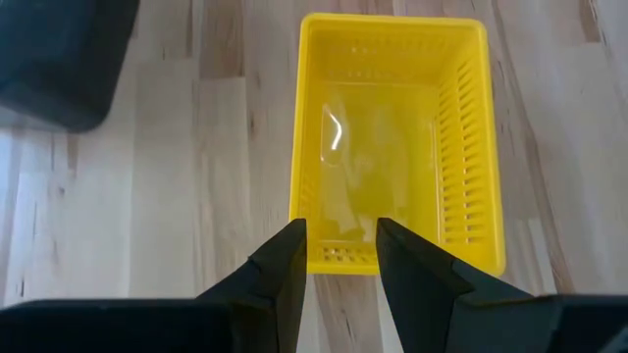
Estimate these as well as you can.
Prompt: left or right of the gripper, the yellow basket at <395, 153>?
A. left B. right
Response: B

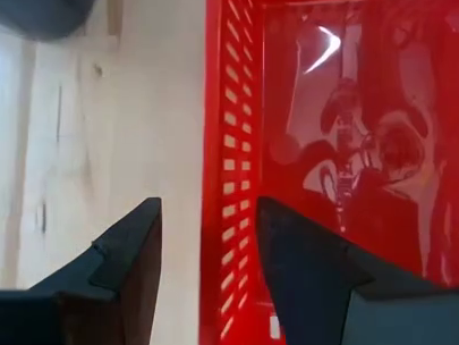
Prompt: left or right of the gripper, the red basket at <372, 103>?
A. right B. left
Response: A

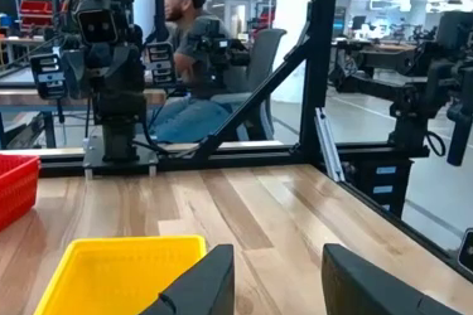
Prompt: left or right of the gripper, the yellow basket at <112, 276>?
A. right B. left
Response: B

